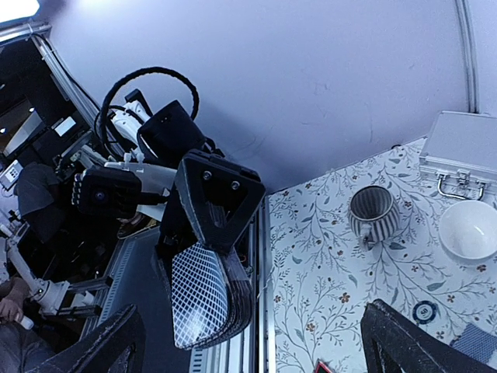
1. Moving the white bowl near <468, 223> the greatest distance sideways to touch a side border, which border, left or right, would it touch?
Left.
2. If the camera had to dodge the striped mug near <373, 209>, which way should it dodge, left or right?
Left.
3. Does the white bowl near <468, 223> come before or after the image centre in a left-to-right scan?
After.
